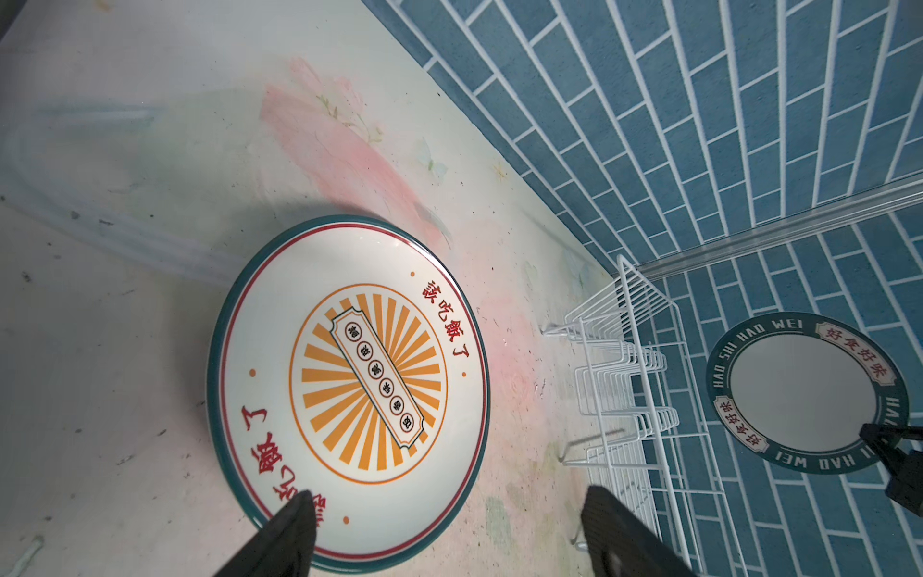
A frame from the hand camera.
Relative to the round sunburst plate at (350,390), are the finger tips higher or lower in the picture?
Lower
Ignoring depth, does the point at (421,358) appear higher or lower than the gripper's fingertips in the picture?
Higher
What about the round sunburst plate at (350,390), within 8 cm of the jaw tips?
No
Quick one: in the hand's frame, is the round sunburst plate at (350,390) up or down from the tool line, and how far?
Down 4.6 cm
